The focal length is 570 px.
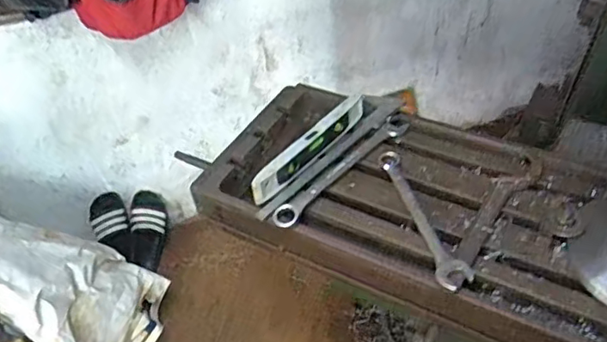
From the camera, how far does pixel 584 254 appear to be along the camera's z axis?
0.629 m

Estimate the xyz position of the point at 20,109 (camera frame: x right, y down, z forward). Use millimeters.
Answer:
(-757, -164, 1516)

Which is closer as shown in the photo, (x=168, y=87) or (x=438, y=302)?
(x=438, y=302)

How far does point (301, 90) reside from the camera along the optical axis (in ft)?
2.951

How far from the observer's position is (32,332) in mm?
1290

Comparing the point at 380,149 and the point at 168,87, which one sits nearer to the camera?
the point at 380,149

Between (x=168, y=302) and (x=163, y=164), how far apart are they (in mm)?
428

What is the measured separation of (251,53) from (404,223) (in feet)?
3.509

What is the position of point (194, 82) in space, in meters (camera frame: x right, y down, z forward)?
(-0.316, -0.258, 1.647)

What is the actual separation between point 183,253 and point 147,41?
71.3cm

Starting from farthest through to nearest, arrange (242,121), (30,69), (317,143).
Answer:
(242,121), (30,69), (317,143)

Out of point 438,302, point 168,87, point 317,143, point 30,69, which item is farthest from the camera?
point 168,87

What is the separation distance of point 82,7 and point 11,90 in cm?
38.2

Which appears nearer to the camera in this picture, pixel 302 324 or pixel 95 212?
pixel 302 324

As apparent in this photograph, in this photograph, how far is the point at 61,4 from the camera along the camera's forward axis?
4.138 feet

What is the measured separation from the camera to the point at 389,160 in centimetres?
76.0

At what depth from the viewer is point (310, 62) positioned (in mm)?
1759

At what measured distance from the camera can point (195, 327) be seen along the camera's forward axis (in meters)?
1.609

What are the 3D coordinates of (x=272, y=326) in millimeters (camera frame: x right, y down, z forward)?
(-85, 430, 1570)

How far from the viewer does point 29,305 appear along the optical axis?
128.5 centimetres

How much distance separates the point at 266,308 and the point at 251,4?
0.846 meters

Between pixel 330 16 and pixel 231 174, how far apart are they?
3.438 feet

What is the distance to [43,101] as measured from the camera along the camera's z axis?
152.6cm
